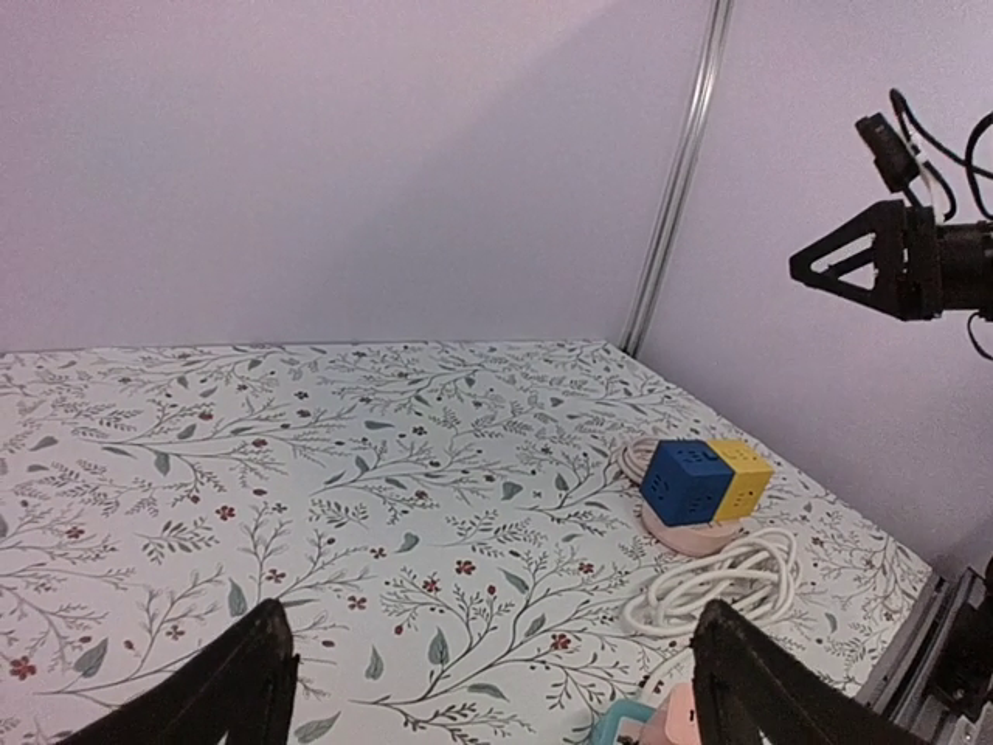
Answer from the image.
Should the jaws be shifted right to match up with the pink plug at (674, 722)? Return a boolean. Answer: True
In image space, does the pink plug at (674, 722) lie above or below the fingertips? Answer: Below
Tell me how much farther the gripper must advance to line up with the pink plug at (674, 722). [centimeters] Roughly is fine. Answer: ~6 cm
